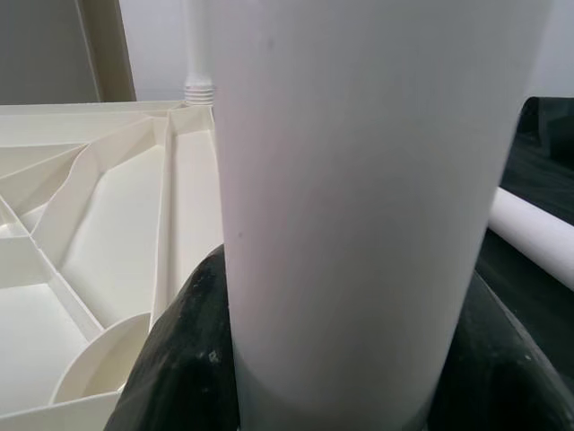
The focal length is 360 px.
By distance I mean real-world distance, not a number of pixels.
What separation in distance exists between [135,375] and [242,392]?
18 millimetres

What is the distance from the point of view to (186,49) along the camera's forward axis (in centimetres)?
48.2

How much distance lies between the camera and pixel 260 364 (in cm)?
5.7

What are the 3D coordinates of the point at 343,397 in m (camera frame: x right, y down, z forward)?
(0.009, 0.028, 0.055)

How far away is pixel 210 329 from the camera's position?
5.8 cm

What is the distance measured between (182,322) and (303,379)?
0.85 inches

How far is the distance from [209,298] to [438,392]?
4.1 cm

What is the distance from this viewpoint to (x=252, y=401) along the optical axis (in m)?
0.06

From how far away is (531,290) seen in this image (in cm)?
22.6

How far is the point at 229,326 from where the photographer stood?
0.06 meters

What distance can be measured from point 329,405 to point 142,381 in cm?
2.9

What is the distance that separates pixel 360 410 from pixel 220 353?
0.077 ft

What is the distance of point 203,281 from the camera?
6.7 cm

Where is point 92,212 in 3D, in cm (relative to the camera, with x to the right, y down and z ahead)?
(-14.3, 0.1, 26.7)

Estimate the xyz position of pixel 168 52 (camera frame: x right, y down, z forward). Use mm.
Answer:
(-158, -211, 485)

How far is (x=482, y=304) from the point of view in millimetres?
61

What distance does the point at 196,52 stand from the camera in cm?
48.1

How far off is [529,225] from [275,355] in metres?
0.27
